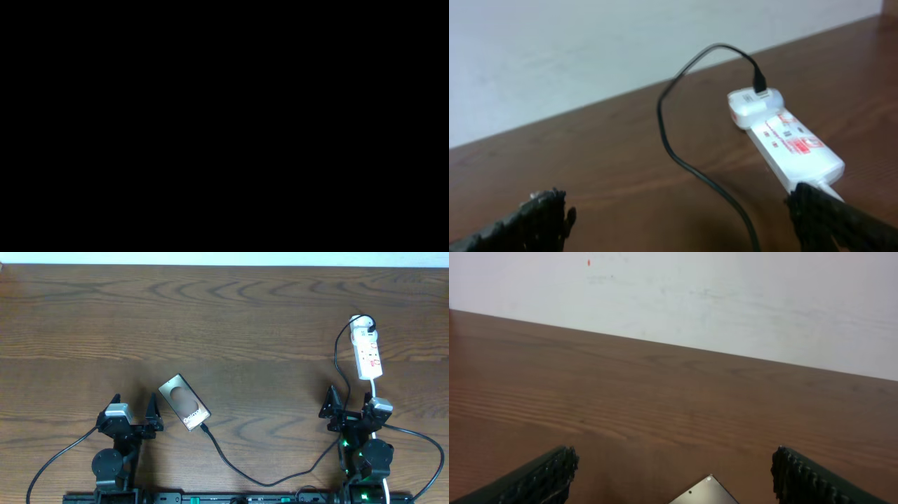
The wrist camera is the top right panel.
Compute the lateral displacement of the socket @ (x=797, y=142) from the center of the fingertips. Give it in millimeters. Right: 151 mm.
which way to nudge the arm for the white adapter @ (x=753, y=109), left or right Right.
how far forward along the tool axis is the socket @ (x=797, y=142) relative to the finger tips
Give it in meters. 0.168 m.
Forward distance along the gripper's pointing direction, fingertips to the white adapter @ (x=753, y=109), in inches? 8.5 in.
